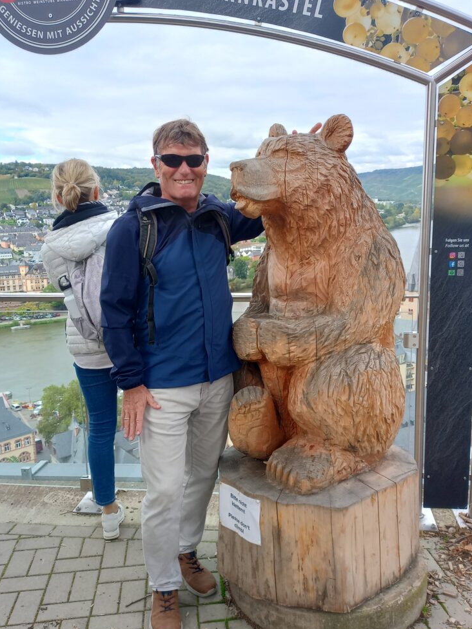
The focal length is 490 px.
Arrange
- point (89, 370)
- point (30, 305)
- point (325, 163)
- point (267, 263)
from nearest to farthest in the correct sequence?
point (325, 163)
point (267, 263)
point (89, 370)
point (30, 305)

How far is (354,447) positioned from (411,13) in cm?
221

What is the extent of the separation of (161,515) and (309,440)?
2.39ft

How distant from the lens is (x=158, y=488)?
6.92 ft

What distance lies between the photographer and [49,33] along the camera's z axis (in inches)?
107

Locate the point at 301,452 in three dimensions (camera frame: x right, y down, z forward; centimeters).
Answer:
(29, 60, 215)

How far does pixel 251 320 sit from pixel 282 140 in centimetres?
75

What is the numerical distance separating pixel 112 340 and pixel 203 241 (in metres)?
0.57

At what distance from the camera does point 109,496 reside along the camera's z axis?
9.85ft

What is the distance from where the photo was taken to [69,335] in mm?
2762

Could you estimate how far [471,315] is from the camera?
112 inches

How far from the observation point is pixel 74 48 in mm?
2731

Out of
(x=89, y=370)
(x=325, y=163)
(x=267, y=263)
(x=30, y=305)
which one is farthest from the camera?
(x=30, y=305)

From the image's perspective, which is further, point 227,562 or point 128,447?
point 128,447

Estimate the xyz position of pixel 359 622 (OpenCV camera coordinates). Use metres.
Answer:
(0.52, 1.30, 2.06)

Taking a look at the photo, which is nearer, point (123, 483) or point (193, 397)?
point (193, 397)

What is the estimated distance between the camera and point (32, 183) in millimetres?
3296

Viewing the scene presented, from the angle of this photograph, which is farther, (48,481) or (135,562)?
(48,481)

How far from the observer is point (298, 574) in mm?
2041

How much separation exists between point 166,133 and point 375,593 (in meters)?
2.17

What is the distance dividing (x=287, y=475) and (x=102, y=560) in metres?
1.43

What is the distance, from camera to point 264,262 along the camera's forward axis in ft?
7.83

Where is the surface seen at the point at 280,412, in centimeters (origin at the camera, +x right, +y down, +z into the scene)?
(21, 46, 228)
